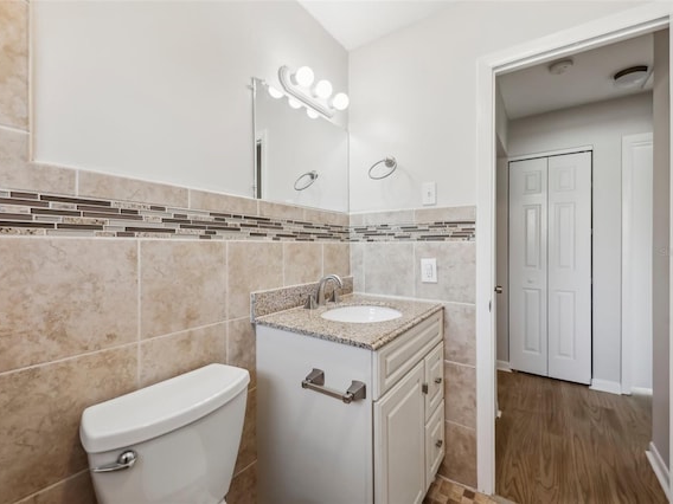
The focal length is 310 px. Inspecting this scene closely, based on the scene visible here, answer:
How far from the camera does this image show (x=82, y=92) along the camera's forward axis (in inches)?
31.9

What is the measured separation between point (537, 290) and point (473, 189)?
1.80m

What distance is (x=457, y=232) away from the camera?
5.05 feet

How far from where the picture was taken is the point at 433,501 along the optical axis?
56.3 inches

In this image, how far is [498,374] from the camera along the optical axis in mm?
2860

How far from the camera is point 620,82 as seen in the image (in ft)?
7.34

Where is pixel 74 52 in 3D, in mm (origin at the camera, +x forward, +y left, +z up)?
(795, 696, 529)

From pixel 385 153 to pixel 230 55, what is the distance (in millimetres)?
910

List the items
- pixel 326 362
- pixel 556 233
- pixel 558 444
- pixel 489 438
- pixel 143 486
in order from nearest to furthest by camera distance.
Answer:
pixel 143 486
pixel 326 362
pixel 489 438
pixel 558 444
pixel 556 233

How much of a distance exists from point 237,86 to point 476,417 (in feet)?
5.94

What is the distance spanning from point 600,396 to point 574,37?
249 cm

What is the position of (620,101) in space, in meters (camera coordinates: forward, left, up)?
(2.51, -2.20, 1.17)

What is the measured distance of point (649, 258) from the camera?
2.41m

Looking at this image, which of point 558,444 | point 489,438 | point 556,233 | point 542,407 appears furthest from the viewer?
point 556,233

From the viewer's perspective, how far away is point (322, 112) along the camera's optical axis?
1684mm

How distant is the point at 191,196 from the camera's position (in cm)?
104

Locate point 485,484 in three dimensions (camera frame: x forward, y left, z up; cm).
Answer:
(147, -69, -108)

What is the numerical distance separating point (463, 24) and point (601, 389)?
9.26ft

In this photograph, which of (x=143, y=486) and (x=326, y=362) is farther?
(x=326, y=362)

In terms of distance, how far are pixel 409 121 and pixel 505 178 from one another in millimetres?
1683

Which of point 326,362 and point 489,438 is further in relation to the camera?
point 489,438

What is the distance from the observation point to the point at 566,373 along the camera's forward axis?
2.67 m

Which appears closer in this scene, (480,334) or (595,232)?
(480,334)
